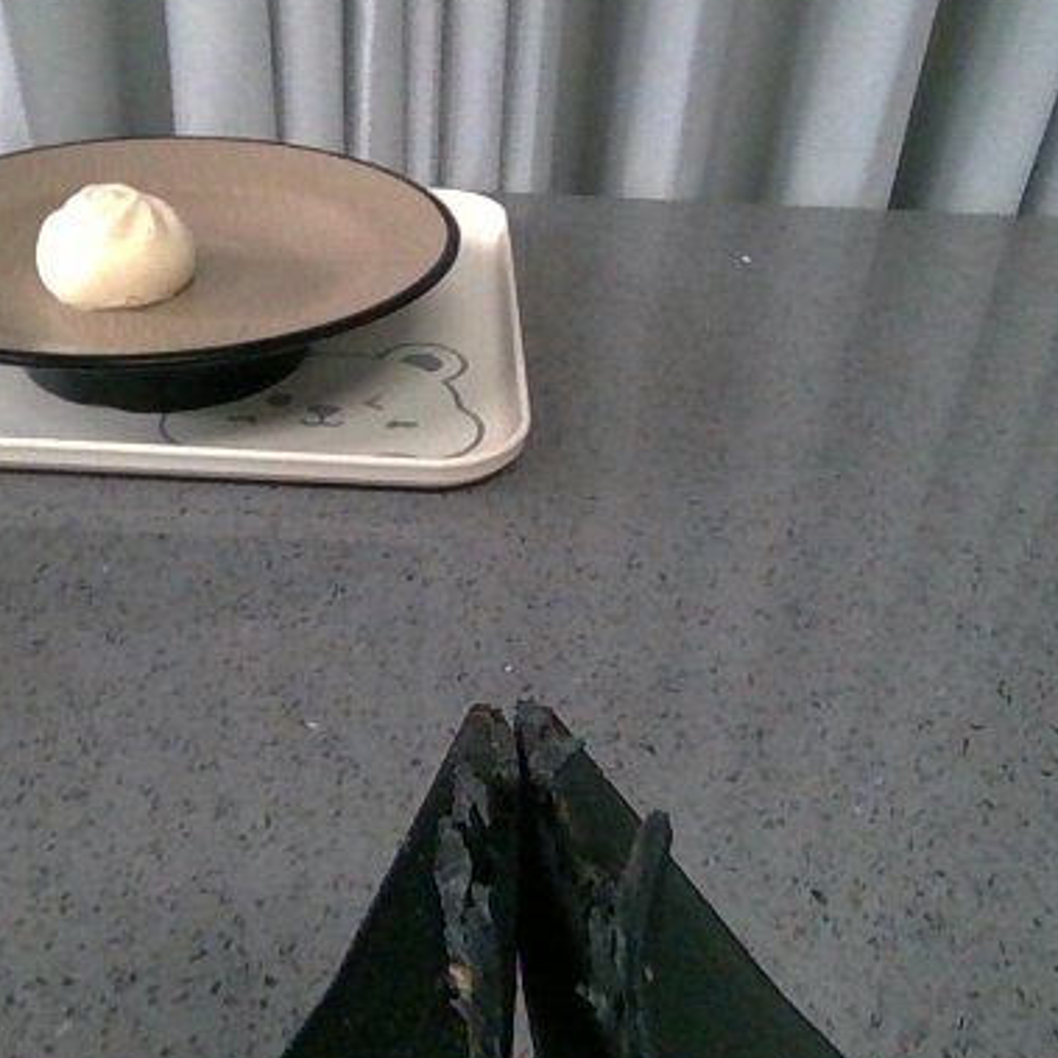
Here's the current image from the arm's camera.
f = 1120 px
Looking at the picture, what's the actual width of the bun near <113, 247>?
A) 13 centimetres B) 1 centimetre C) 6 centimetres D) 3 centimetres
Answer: C
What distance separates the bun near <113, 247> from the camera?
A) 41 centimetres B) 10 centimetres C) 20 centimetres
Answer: A
